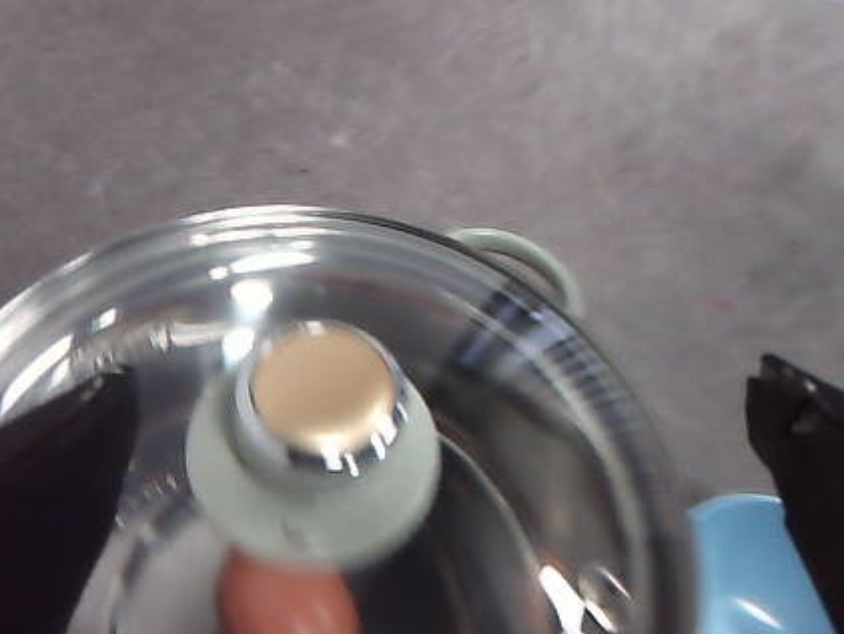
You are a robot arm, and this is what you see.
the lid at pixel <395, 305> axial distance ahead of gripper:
0.224 metres
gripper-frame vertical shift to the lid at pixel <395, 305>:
down by 0.095 metres
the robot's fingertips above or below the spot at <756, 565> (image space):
above
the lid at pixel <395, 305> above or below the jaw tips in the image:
above
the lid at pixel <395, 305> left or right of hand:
left
